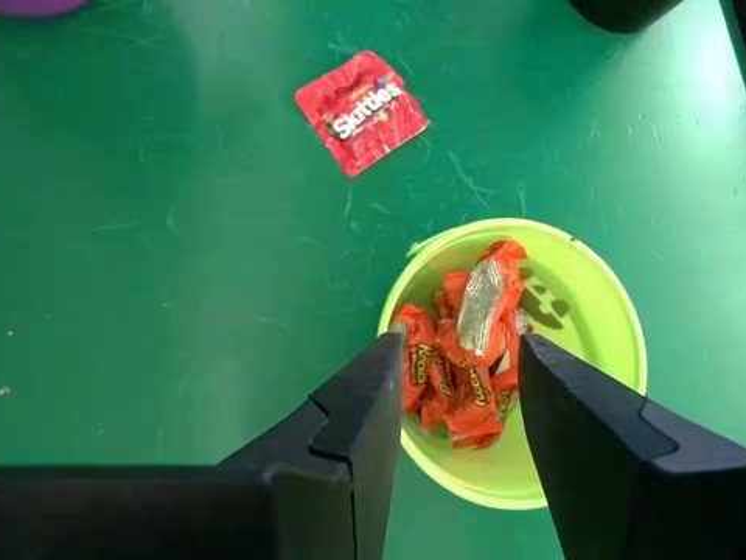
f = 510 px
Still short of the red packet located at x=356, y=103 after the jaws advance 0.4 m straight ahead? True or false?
False
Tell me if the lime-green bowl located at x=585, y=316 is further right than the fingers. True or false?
True
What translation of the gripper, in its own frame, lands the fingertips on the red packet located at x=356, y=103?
6 cm to the left, 5 cm up and 30 cm forward
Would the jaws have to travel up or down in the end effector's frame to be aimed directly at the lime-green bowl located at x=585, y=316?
Down
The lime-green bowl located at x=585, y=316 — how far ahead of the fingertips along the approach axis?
19 cm
